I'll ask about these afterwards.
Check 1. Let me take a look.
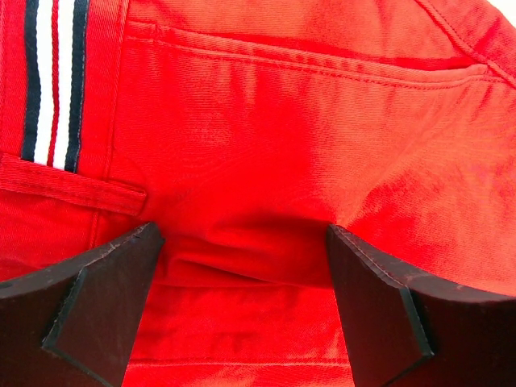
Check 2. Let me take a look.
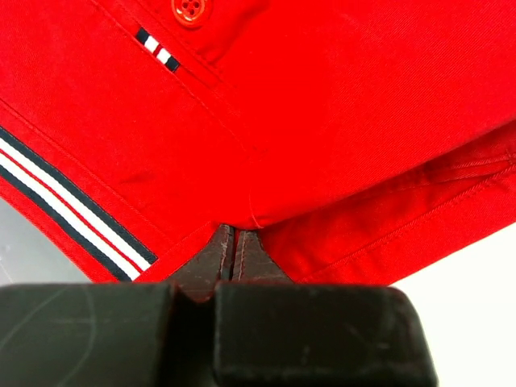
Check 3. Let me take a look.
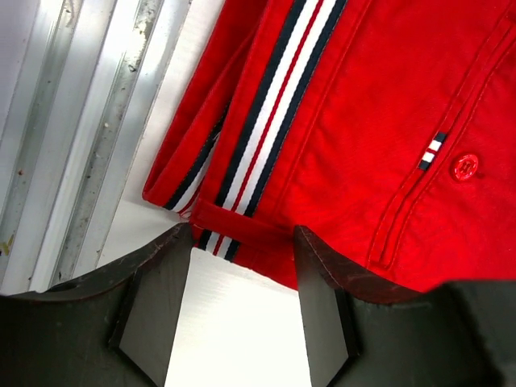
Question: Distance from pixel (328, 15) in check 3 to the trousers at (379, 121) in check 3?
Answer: 54 mm.

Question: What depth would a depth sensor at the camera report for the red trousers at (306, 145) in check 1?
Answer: 137 mm.

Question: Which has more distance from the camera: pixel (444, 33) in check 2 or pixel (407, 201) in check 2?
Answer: Pixel (407, 201) in check 2.

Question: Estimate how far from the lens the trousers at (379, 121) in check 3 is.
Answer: 153 mm.

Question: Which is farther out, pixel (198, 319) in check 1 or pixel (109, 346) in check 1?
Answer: Pixel (198, 319) in check 1.

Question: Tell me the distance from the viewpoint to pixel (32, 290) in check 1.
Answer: 72 mm.

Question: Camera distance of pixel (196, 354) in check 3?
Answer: 201 mm.

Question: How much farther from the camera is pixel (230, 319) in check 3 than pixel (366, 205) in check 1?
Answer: 44 mm.

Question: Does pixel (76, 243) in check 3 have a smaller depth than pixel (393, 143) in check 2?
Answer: No.

